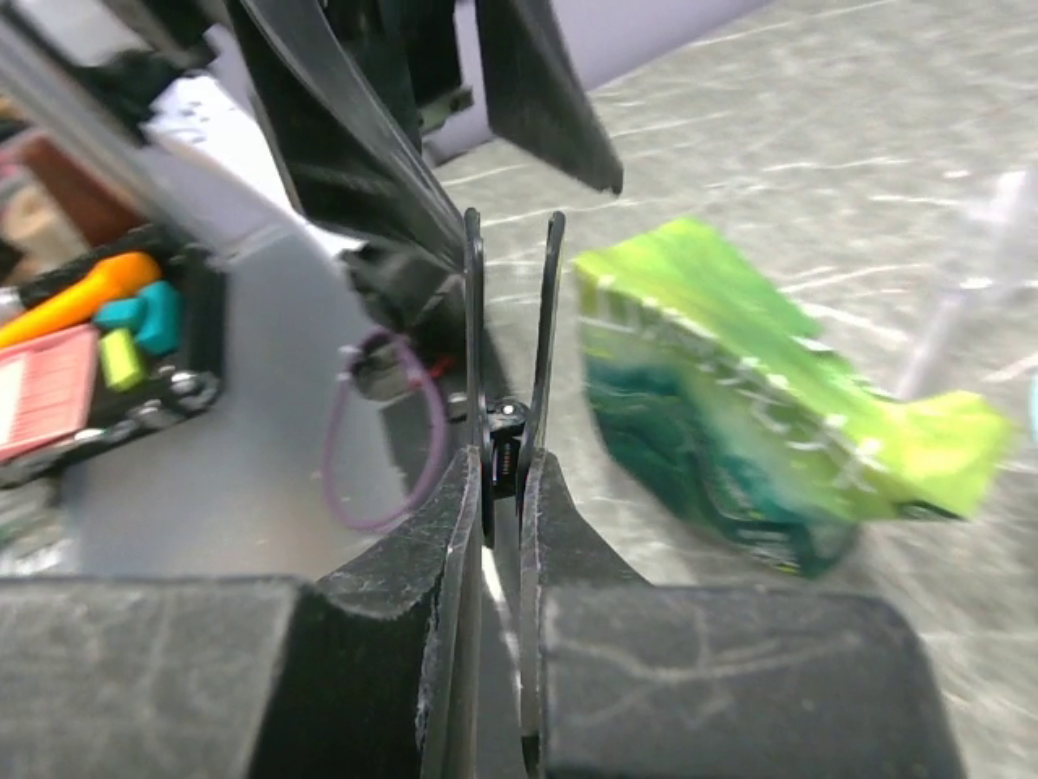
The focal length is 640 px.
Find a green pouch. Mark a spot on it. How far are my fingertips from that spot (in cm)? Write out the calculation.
Where the fingertips would meet: pixel (508, 465), depth ≈ 14.9 cm
Green pouch: pixel (754, 430), depth ≈ 33.5 cm
Forward = object depth - fingertip depth = 33.5 - 14.9 = 18.6 cm
Right of the fingertips ≈ 12.3 cm
Down from the fingertips ≈ 0.5 cm
Distance = √(forward² + right² + down²) = √(18.6² + 12.3² + 0.5²) = 22.3 cm
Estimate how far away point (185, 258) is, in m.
0.718
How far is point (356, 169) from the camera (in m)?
0.221
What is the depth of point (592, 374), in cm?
39.9
